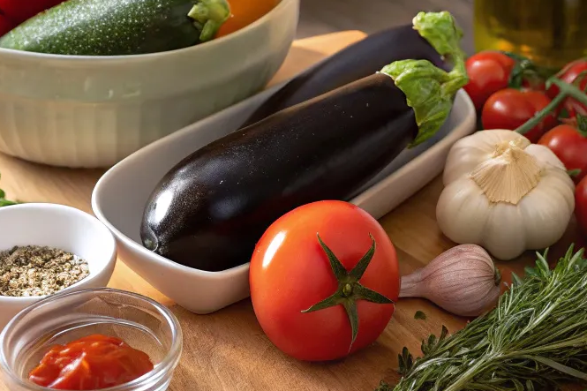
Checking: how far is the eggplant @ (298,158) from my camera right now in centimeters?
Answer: Estimated at 93.4 cm.
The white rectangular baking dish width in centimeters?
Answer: 10.0 cm or so.
